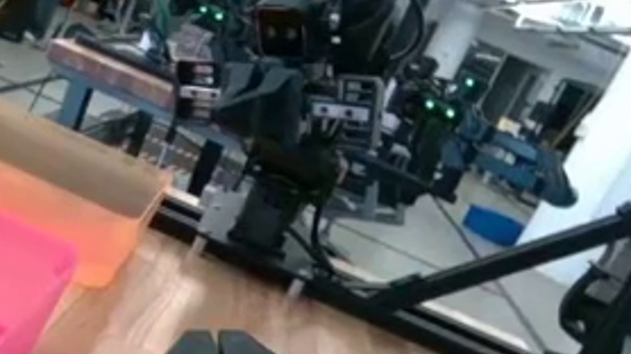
measured depth of the spot at pixel (291,232) = 77.5 centimetres.
the spot at pixel (291,232) → the spot at pixel (107,100) length = 150.4 centimetres.
distance the spot at pixel (366,64) to the spot at pixel (570,62) = 455.3 centimetres.
the spot at pixel (366,64) depth estimate = 63.4 centimetres.
depth reading for the spot at pixel (69,157) = 74.3 centimetres.
